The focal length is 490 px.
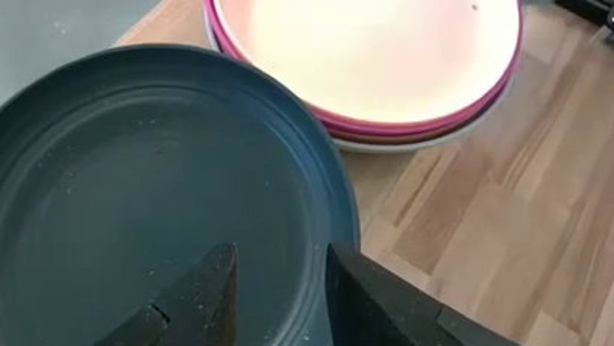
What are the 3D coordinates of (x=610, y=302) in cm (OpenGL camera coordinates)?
(25.6, -11.1, -45.0)

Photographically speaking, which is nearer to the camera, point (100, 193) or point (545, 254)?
point (100, 193)

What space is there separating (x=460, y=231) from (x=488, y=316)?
0.07 m

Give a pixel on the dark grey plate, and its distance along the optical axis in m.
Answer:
(135, 208), 0.238 m

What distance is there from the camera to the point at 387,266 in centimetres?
43.1

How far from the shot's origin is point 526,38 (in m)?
0.58

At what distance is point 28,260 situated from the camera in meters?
0.22

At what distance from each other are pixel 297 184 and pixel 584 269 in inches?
13.22

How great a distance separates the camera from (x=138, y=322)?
6.6 centimetres

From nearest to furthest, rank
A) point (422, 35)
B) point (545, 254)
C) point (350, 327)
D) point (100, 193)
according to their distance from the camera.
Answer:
point (350, 327) → point (100, 193) → point (422, 35) → point (545, 254)

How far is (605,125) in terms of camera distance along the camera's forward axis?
0.54 m

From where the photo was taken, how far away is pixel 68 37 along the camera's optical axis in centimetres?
152.5

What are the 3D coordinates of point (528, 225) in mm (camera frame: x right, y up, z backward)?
(198, -48, -473)

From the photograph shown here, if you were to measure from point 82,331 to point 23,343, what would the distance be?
0.03 meters

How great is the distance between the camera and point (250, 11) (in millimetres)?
296

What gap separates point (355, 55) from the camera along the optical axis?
30.4 cm

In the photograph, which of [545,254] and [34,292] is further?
[545,254]

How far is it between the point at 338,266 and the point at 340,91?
0.20m
